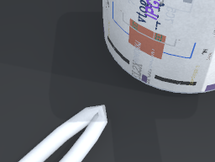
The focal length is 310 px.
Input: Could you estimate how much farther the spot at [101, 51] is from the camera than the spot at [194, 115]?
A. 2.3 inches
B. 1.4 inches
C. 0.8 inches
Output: C.
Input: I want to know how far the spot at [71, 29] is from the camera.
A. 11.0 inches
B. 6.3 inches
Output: B.
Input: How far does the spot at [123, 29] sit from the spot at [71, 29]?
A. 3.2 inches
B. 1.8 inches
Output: B.
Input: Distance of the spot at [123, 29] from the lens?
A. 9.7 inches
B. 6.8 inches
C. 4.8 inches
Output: C.
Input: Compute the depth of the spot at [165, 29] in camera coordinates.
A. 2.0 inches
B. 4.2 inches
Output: B.
